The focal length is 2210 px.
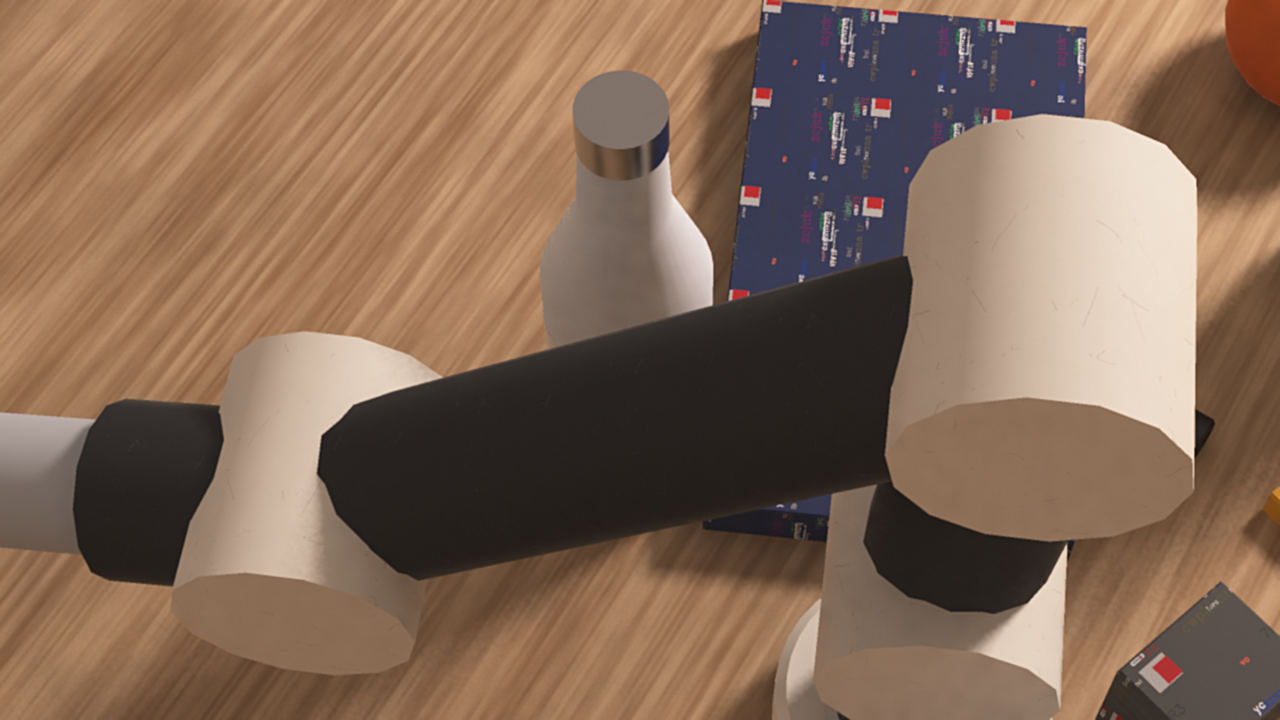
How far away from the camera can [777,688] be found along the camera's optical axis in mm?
798

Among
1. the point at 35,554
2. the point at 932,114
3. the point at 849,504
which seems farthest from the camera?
the point at 932,114

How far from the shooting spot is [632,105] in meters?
0.682

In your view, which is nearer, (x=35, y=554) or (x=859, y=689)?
(x=859, y=689)

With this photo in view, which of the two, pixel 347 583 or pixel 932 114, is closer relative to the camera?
pixel 347 583

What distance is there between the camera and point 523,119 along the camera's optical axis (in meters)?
0.965

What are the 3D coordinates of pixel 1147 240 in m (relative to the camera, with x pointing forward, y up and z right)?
(0.546, 0.030, 0.126)

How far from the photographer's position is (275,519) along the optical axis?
0.653 m

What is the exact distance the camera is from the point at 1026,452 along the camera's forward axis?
0.542 metres

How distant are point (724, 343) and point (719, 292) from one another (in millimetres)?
328

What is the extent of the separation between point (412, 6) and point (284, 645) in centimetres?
39.4

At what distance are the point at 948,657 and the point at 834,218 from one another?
29.2 cm

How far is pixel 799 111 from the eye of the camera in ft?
3.074

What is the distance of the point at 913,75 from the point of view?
945 mm

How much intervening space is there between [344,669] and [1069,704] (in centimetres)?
28.5

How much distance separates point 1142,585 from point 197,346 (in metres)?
0.392

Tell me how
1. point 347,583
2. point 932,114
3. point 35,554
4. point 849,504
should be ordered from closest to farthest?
point 347,583 → point 849,504 → point 35,554 → point 932,114

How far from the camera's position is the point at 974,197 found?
0.555 meters

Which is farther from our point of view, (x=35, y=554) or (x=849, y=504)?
(x=35, y=554)

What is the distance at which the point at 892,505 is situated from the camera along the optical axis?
0.640 metres

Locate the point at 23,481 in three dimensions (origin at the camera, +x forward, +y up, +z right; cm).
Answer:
(69.7, -3.8, -19.5)

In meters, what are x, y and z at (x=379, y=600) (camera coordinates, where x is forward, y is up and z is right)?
(0.655, -0.071, -0.077)

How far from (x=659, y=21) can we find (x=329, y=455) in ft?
1.278
